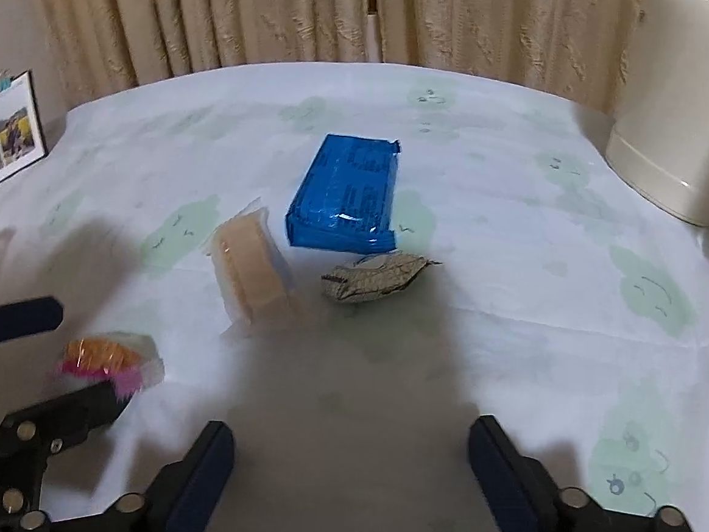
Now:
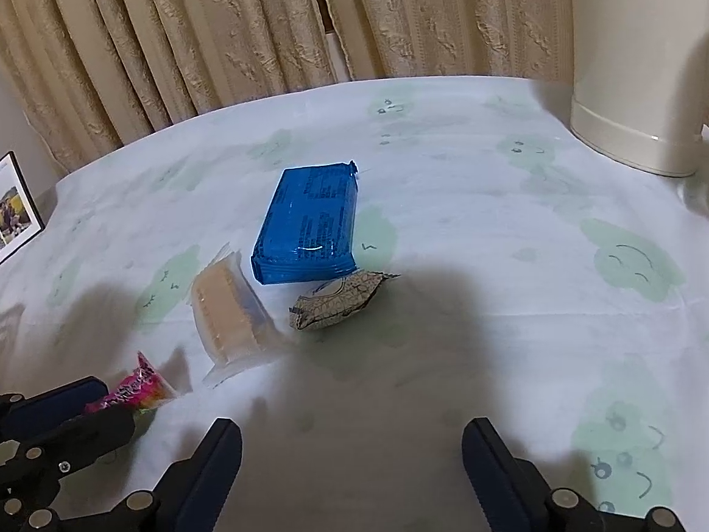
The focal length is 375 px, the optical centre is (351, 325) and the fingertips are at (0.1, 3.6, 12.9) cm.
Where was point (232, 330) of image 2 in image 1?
[260, 287]
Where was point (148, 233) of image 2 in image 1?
[163, 176]
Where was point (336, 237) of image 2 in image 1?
[379, 212]
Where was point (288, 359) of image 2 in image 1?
[316, 330]
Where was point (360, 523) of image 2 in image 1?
[382, 515]
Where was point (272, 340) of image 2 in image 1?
[302, 306]
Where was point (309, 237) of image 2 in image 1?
[352, 207]
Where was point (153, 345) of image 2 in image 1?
[160, 291]
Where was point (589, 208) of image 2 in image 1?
[618, 236]
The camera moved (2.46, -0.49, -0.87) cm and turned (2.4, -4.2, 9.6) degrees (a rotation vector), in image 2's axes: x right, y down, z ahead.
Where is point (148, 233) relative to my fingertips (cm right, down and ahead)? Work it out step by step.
In image 1: (163, 176)
Lens distortion: too large to triangulate
Depth by eye ≈ 27.1 cm
Right of the camera ≈ -16.8 cm
Down from the camera ≈ -7.6 cm
From the fingertips = (right, down, depth) − fingertips = (-16.8, -7.6, 27.1) − (0.1, 3.6, 12.9) = (-16.9, -11.2, 14.2) cm
Between the fingers? no
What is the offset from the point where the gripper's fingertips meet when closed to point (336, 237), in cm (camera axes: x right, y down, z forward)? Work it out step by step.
In image 1: (379, 212)
Lens distortion: small
Corrected for the turn = (379, 212) rotated by (-2.4, 4.2, -9.6) degrees = (388, 223)
Shift in x = 388 − 336 = 52 px
Pixels from centre = 388 − 351 = 37 px
Depth = (focal length × move right − pixels from centre × move ahead) / shift = (375 × 2.46 − 37 × (-0.87)) / 52 = (922.5 − (-32.19)) / 52 = 954.69 / 52 = 18.4 cm
Right of the camera = (x − centre x) × depth / focal length = (336 − 351) × 18.4 / 375 = -0.7 cm
Down from the camera = (y − centre y) × depth / focal length = (237 − 325) × 18.4 / 375 = -4.3 cm
From the fingertips = (right, down, depth) − fingertips = (-0.7, -4.3, 18.4) − (0.1, 3.6, 12.9) = (-0.8, -7.9, 5.5) cm
Between the fingers? no
